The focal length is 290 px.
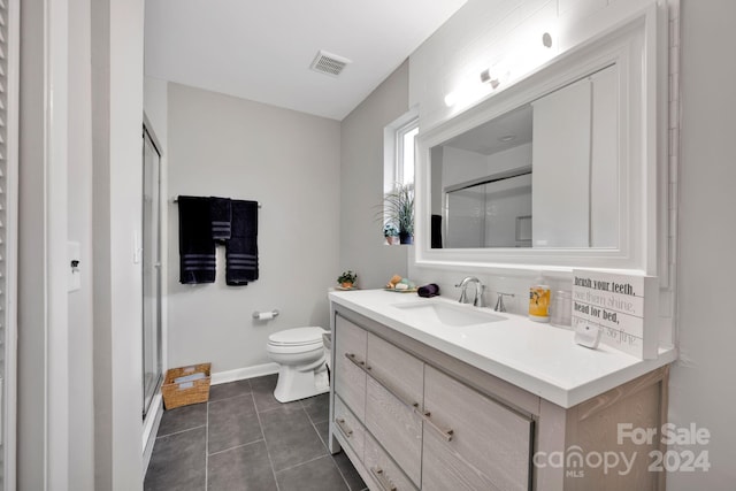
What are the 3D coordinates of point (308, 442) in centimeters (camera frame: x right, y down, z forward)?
(-34, 112, 165)

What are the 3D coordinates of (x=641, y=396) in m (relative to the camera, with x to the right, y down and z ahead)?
(0.71, 0.39, 0.75)

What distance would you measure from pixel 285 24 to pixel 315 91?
2.27ft

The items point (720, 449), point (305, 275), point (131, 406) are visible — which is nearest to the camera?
point (720, 449)

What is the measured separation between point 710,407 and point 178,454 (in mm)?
2186

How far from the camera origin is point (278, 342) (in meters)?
2.03

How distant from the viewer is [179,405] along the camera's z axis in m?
2.01

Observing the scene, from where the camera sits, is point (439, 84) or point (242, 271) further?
point (242, 271)

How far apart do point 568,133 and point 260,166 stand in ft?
7.43

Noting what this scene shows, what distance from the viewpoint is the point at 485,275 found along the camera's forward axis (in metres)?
1.36

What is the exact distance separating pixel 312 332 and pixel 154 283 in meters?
1.16

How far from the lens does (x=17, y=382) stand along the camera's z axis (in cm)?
57

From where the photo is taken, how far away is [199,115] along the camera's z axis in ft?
7.65

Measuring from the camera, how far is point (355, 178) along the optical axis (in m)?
2.59

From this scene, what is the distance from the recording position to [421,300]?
4.87 ft

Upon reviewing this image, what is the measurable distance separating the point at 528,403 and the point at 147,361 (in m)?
2.08

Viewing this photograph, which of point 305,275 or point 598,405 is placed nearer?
point 598,405

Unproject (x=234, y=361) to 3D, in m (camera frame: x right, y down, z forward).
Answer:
(-1.14, 0.98, 2.44)

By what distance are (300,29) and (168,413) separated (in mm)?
2595

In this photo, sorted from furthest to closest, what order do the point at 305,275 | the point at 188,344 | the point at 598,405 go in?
the point at 305,275 > the point at 188,344 > the point at 598,405

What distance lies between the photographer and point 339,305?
153 cm

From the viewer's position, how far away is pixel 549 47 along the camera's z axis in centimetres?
111

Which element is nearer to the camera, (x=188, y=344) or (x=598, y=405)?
(x=598, y=405)
